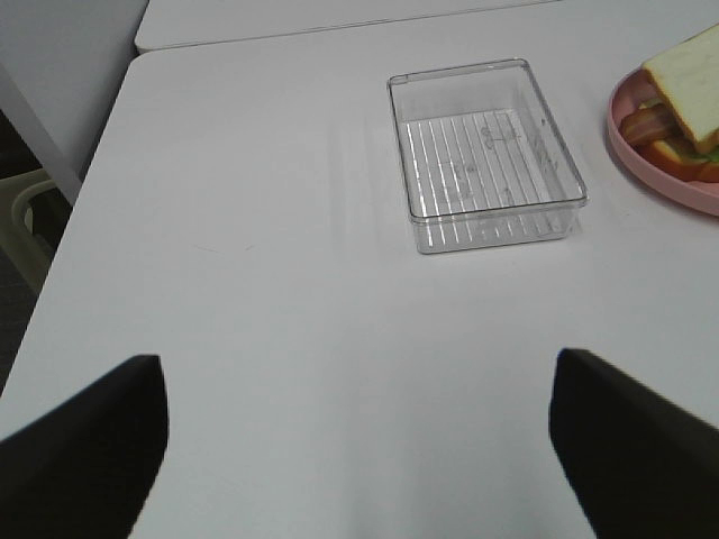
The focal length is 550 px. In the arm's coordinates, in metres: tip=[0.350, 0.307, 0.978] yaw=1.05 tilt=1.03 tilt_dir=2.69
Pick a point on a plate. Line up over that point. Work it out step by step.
Plate: pixel (700, 195)
Going straight down, the gripper lands: below the image
Error right in the image ≈ 0.243 m
Error up in the image ≈ 0.242 m
Image right, in the arm's axes = (cos(yaw), sin(yaw)) = (cos(1.05), sin(1.05)) = (0.498, 0.867)
Image up, in the arm's axes = (-sin(yaw), cos(yaw)) = (-0.867, 0.498)
Move = error right × image right + error up × image up = 0.243 × (0.498, 0.867) + 0.242 × (-0.867, 0.498) = (-0.089, 0.331) m
Target = tip + move = (0.350, 0.307) + (-0.089, 0.331) = (0.261, 0.638) m
Distance to move = √((-0.089)² + 0.331²) = 0.343 m
Lined up before moving (within 0.02 m)? 0.343 ≥ 0.02, so no
